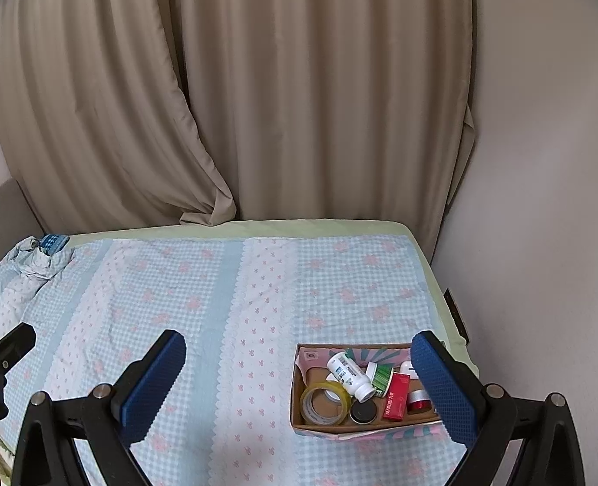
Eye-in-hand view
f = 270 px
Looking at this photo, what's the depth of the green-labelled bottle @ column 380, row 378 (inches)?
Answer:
approximately 17.6 in
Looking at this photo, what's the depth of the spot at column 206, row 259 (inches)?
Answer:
approximately 32.0 in
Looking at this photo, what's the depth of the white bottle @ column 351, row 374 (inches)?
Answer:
approximately 17.0 in
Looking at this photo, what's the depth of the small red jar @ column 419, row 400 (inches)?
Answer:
approximately 16.2 in
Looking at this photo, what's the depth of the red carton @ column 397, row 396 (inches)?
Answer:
approximately 17.0 in
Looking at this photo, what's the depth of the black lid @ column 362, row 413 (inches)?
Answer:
approximately 16.1 in
